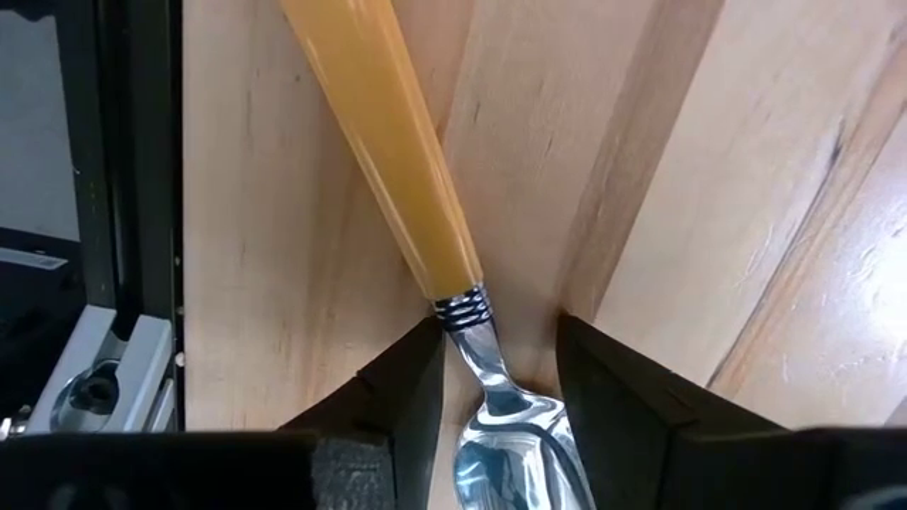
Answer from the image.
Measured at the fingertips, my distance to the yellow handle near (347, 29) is 72 mm.
